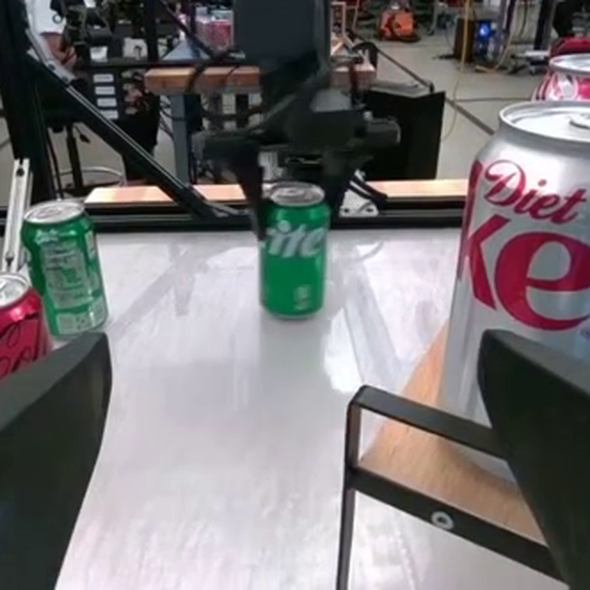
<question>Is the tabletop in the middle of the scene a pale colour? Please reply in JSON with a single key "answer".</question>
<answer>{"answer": "yes"}</answer>
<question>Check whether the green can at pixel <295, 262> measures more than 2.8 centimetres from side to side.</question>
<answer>yes</answer>
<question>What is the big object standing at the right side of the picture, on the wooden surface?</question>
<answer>It is a silver Diet Coke can with red lettering.</answer>
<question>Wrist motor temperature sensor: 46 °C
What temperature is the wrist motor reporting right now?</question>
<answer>The wrist motor is reporting 46 °C.</answer>
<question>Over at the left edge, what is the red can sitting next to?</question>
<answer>The red can is next to a green can.</answer>
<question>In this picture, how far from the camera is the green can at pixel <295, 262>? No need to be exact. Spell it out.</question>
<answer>fifty-six centimetres</answer>
